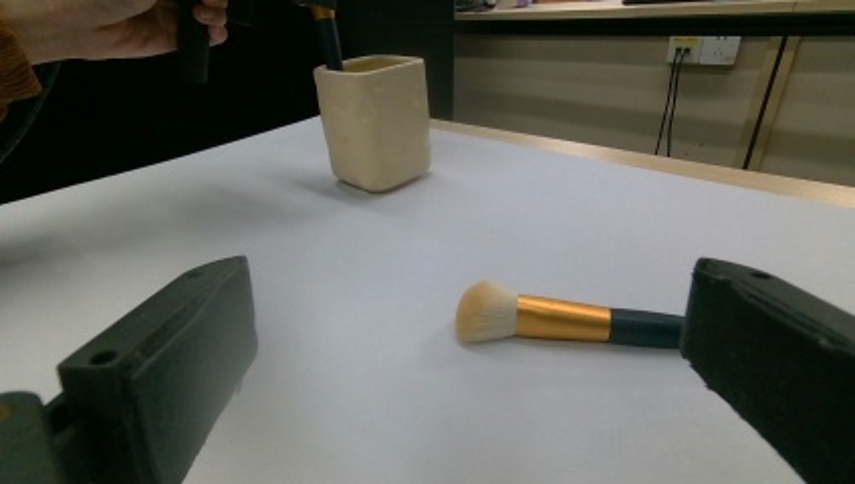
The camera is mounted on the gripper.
Width of the cup greater than 6 cm? Write 1 for yes and 0 for no.
1
